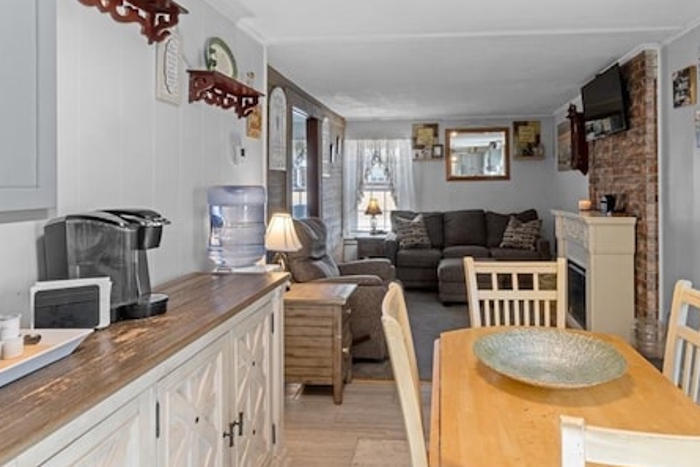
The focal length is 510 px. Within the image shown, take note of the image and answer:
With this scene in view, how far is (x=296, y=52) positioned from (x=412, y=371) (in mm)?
3004

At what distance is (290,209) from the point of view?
4.61 m

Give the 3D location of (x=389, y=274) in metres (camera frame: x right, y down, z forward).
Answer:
(0.37, 0.37, 4.65)

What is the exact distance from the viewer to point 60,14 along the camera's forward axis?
166cm

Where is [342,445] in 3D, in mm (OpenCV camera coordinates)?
(-27, 1100, 2743)

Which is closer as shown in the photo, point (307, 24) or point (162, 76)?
point (162, 76)

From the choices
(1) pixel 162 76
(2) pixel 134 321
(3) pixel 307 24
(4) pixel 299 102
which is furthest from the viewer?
(4) pixel 299 102

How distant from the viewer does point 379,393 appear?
3.35m

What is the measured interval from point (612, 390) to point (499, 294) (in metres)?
0.90

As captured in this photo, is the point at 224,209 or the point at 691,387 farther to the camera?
the point at 224,209

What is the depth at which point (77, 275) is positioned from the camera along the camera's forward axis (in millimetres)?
1571

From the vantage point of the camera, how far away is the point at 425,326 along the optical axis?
15.8 ft

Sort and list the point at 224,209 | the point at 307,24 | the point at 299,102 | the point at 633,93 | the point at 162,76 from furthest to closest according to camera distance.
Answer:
the point at 299,102 → the point at 633,93 → the point at 307,24 → the point at 224,209 → the point at 162,76

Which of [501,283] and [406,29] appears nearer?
[406,29]

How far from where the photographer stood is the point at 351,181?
7283mm

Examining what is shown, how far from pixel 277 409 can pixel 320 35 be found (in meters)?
2.30

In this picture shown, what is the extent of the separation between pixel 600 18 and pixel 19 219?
302 cm

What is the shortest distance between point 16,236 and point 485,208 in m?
6.19

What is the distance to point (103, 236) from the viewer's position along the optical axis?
1578 mm

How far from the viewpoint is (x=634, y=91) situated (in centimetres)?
366

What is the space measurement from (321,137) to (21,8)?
4.74m

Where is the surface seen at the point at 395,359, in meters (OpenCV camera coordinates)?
(0.11, 0.28, 1.16)

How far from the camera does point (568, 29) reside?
3012mm
